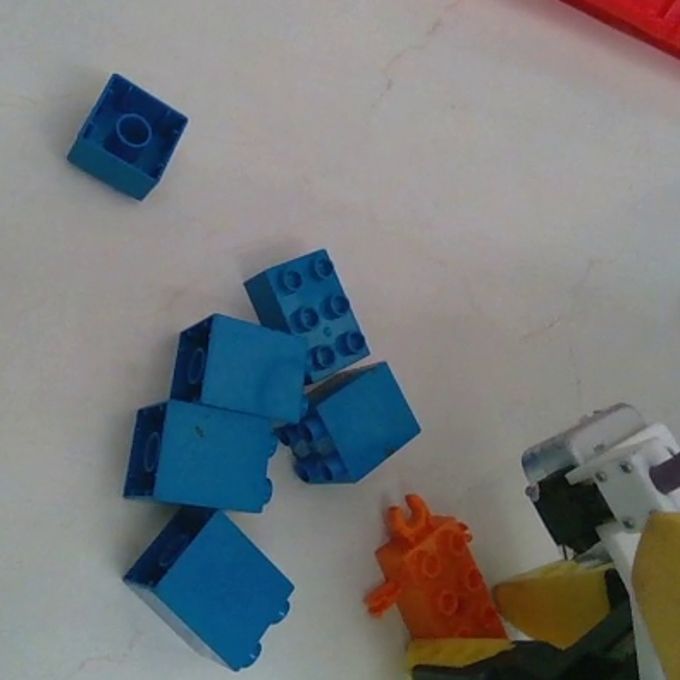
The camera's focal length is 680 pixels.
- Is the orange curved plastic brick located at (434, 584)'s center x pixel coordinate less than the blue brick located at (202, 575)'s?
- No.
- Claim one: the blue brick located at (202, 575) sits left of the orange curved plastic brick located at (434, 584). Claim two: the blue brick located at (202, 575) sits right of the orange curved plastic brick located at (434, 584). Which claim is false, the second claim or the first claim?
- The second claim.
